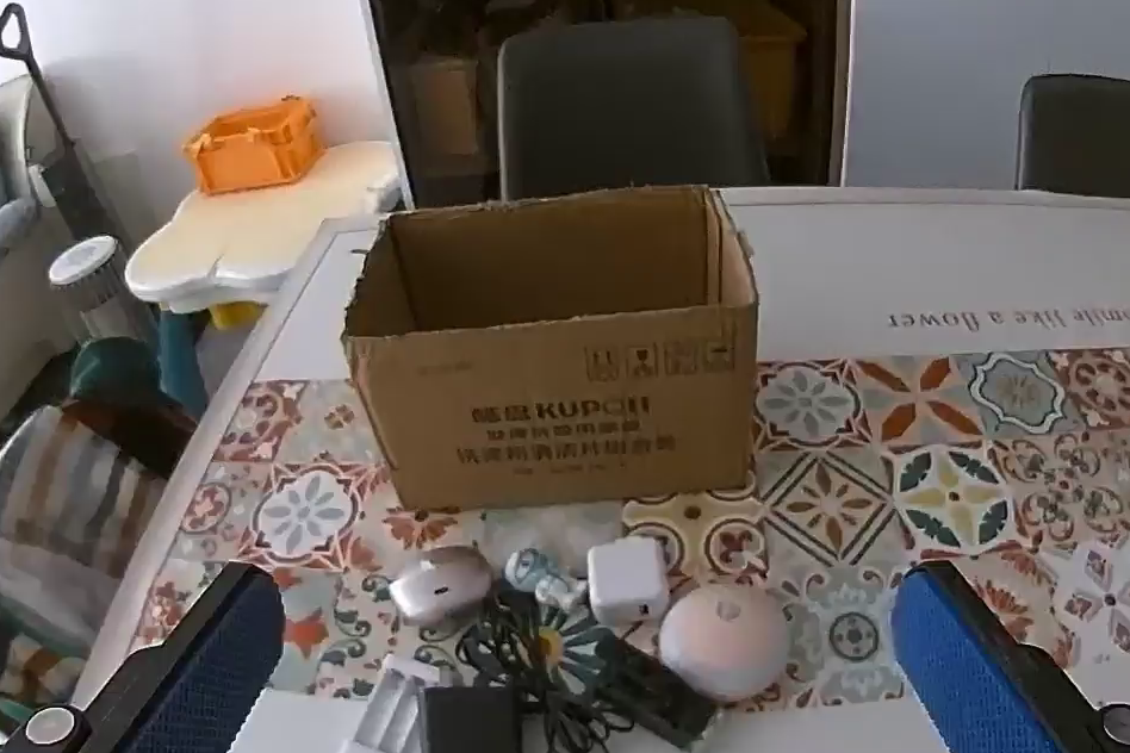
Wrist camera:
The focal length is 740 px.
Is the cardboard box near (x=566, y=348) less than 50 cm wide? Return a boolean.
true
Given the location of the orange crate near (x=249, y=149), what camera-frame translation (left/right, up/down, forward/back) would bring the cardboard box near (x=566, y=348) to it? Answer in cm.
left 76.1 cm / up 47.3 cm / forward 111.0 cm
